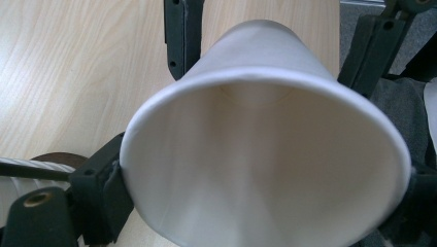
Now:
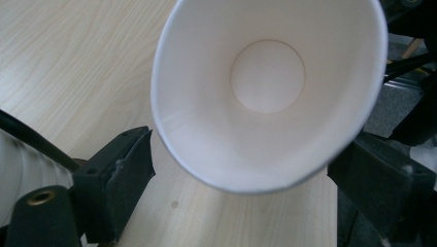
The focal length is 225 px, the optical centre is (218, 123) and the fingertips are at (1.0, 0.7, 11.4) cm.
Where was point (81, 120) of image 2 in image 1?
[56, 109]
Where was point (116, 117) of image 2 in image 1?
[93, 100]
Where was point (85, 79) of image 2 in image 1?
[50, 61]
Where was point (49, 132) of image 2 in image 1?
[26, 126]
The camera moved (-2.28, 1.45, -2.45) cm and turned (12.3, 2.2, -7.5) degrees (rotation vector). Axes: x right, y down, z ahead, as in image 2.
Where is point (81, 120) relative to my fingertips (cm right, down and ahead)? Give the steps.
Match in image 1: (56, 109)
Lens distortion: small
With the camera's turn undone = (56, 109) rotated by (-12.3, -2.2, 7.5) degrees = (43, 135)
Disparity in x = 43 - 81 = -38 px
Pixels from centre = 43 - 218 = -175 px
Depth = (focal length * move right - pixels from centre * move ahead) / disparity = (225 * (-2.28) - (-175) * (-2.45)) / (-38) = (-513 - 428.75) / (-38) = -941.75 / (-38) = 24.8 cm
Right of the camera ~ -15.3 cm
Down from the camera ~ -0.3 cm
Offset = (right, down, depth) - fingertips = (-15.3, -0.3, 24.8) - (1.0, 0.7, 11.4) = (-16.3, -1.0, 13.4) cm
Is that point where the fingertips would close? no
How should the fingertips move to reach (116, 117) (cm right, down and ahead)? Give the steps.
Match in image 1: (93, 100)
Lens distortion: small
With the camera's turn undone = (93, 100) rotated by (-12.3, -2.2, 7.5) degrees = (83, 131)
Disparity in x = 83 - 116 = -33 px
Pixels from centre = 83 - 218 = -135 px
Depth = (focal length * move right - pixels from centre * move ahead) / disparity = (225 * (-2.28) - (-135) * (-2.45)) / (-33) = (-513 - 330.75) / (-33) = -843.75 / (-33) = 25.6 cm
Right of the camera = (x - centre x) * depth / focal length = (116 - 218) * 25.6 / 225 = -11.6 cm
Down from the camera = (y - centre y) * depth / focal length = (117 - 123) * 25.6 / 225 = -0.7 cm
Offset = (right, down, depth) - fingertips = (-11.6, -0.7, 25.6) - (1.0, 0.7, 11.4) = (-12.6, -1.4, 14.2) cm
Is that point where the fingertips would close? no
